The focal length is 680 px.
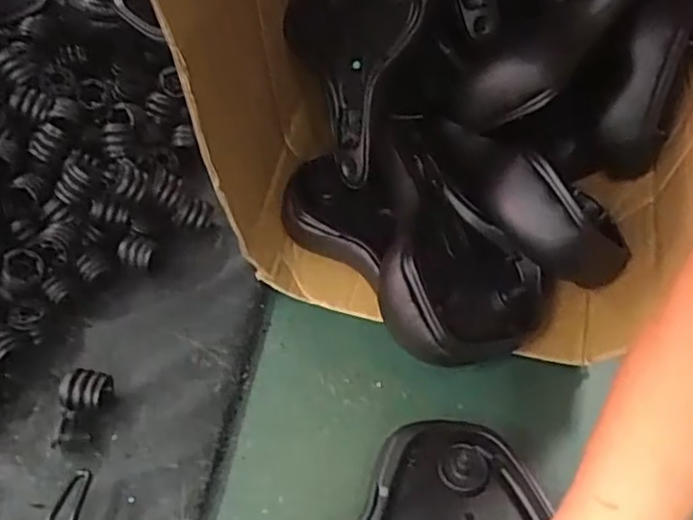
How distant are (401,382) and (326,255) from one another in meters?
0.16

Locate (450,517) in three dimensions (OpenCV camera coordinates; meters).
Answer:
(0.084, 0.206, 0.542)

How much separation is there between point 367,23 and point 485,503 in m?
0.52

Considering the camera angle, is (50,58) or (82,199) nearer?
(82,199)

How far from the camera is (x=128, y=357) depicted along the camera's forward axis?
0.67m

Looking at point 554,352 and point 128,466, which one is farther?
point 554,352

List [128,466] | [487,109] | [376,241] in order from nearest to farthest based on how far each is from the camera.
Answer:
[128,466]
[487,109]
[376,241]

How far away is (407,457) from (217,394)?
19.4 centimetres

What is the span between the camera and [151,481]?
1.915 feet

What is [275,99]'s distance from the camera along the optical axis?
876mm

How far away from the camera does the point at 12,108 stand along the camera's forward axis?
0.70 meters

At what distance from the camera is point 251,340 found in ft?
2.26

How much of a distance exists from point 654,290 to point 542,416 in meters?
0.17

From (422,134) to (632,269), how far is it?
1.015 ft

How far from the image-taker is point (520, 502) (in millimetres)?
560

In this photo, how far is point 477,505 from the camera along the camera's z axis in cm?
54.8

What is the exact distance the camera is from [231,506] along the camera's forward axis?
1.936 ft

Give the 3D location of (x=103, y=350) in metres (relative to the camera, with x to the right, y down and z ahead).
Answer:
(-0.239, 0.089, 0.667)

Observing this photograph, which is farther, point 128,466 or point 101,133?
point 101,133

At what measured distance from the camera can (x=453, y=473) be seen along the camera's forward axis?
0.56 meters

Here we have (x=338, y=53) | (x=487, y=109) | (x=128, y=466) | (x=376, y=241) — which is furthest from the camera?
(x=338, y=53)

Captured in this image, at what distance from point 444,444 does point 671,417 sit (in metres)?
0.23

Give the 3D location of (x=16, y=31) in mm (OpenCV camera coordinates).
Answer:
(-381, -264, 782)
